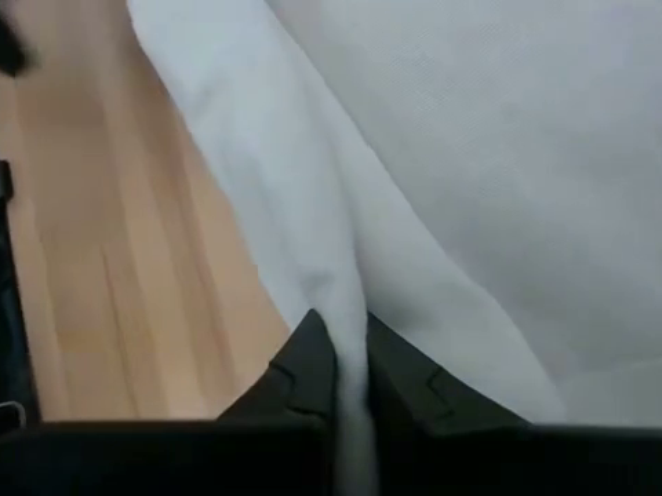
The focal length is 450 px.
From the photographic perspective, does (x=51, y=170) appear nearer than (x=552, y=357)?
No

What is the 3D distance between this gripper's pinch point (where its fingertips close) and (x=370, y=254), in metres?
0.02

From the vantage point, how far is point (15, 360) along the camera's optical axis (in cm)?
28.0

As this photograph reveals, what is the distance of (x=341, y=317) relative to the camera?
99 mm

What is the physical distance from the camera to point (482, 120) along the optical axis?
105 millimetres

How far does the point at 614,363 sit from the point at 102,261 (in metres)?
0.21

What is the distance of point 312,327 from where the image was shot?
9.2cm

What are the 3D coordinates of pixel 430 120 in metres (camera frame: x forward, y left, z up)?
(0.113, -0.025, 0.032)

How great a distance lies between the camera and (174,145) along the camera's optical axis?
0.18 metres

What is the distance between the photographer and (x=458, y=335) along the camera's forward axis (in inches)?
4.15

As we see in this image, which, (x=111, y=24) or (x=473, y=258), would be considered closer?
(x=473, y=258)

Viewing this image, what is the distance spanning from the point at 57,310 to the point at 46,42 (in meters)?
0.16

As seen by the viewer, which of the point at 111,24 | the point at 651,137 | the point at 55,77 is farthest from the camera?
the point at 55,77

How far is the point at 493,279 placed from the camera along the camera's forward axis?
106 millimetres

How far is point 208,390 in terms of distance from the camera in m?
0.17

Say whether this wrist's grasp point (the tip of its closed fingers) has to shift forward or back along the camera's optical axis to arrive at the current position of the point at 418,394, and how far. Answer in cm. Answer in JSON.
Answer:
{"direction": "back", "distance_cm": 4.3}

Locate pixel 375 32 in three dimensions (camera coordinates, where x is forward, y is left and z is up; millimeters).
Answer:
(122, -12, 59)

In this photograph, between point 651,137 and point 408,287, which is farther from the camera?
point 408,287

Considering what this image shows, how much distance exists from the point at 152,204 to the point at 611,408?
0.558 feet

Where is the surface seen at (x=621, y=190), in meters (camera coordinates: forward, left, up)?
(0.089, -0.056, 0.011)

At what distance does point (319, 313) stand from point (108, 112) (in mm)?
170

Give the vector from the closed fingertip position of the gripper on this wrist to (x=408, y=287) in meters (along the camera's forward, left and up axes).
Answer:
(0.000, -0.015, 0.009)

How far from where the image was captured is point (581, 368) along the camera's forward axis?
9.5 cm

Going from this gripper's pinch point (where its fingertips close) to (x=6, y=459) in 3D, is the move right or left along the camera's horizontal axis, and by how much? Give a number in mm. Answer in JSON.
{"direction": "left", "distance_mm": 30}

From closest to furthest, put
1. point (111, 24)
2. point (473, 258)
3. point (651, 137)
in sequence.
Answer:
point (651, 137)
point (473, 258)
point (111, 24)
